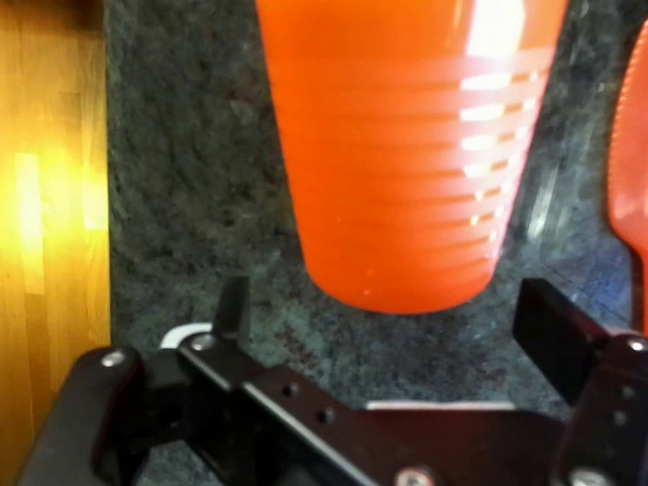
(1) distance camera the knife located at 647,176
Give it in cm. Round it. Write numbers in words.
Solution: eighteen centimetres
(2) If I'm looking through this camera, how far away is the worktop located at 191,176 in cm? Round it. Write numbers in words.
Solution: eighteen centimetres
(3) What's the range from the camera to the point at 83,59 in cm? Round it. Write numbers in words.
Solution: one hundred two centimetres
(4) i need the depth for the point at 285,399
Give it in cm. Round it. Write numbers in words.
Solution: nine centimetres
